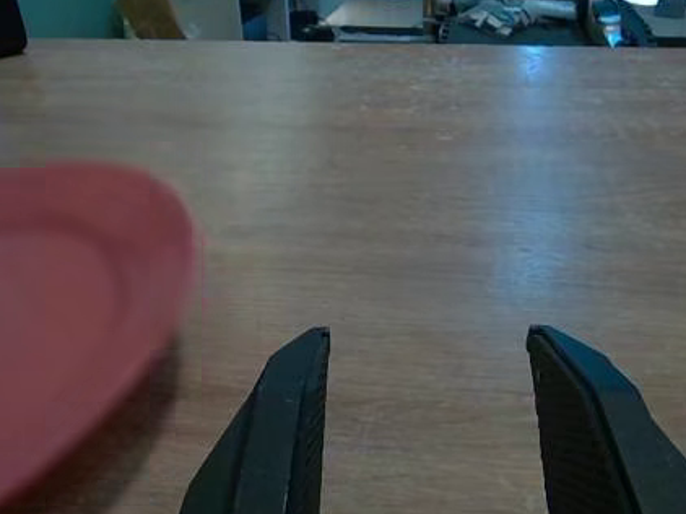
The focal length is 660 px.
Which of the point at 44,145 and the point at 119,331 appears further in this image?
the point at 44,145

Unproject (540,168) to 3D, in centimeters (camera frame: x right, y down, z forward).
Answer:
(11.2, -5.0, 36.9)

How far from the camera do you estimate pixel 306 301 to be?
0.265 metres

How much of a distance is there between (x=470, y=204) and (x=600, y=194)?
0.070 meters

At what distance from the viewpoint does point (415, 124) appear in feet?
1.420

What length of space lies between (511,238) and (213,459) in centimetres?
24.6

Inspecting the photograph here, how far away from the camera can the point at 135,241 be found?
0.280 metres

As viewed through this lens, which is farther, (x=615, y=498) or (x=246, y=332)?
(x=246, y=332)

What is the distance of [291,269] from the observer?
287 mm

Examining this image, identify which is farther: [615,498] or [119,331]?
[119,331]

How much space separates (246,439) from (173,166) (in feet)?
1.093

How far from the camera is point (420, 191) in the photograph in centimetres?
34.9

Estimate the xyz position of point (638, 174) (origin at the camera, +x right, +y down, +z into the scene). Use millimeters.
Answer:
(163, -45, 356)

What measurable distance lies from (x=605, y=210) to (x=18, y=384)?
0.883 feet

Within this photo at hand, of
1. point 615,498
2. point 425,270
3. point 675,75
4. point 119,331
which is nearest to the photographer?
point 615,498

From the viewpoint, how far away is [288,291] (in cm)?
27.2

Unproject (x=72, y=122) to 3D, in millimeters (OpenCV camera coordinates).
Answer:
(-190, -94, 466)

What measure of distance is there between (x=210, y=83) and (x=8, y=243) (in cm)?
27.5

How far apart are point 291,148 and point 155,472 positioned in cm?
25.0

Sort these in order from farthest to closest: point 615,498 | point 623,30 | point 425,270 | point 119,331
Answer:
point 623,30 > point 425,270 > point 119,331 > point 615,498

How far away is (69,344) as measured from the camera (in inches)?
9.42

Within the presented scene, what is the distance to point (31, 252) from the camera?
28.6 centimetres

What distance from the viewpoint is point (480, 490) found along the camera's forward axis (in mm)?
182
